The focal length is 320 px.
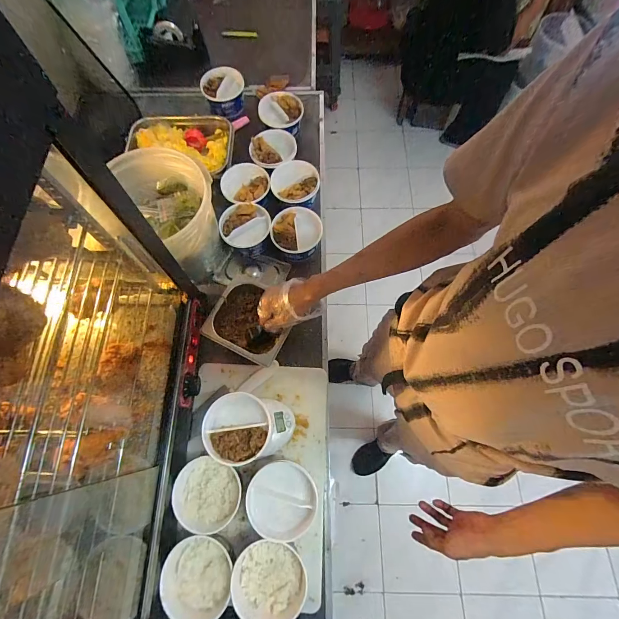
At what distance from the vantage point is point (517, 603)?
1.24m

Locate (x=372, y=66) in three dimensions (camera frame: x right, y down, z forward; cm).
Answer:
(38.9, -151.8, 201.2)

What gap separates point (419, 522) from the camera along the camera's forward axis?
0.61 m

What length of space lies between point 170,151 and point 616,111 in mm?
708

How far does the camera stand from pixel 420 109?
6.665 ft

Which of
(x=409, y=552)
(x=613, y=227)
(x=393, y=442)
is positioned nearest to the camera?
(x=613, y=227)

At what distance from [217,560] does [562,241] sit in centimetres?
69.4

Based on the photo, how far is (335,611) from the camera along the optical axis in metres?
1.20

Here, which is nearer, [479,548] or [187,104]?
[479,548]

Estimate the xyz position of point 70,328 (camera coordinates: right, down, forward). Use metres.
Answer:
(-0.498, 0.039, 0.653)

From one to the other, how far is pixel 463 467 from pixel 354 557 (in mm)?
1074

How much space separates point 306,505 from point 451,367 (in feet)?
1.28

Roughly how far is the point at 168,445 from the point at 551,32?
2.64m

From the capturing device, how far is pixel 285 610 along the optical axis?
1.761 feet

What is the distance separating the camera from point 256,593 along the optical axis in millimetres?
551

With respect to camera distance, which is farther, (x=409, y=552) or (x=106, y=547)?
(x=409, y=552)

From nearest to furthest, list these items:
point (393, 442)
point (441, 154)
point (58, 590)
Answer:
point (58, 590), point (393, 442), point (441, 154)

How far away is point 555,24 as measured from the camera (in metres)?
1.73

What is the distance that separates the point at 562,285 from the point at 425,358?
20.9 cm

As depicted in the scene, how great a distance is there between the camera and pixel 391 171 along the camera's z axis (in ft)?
6.57

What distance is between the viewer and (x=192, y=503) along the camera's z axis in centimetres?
60.4

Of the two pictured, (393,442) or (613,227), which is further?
(393,442)

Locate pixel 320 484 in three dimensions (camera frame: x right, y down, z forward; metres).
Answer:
(0.021, 0.358, 0.649)
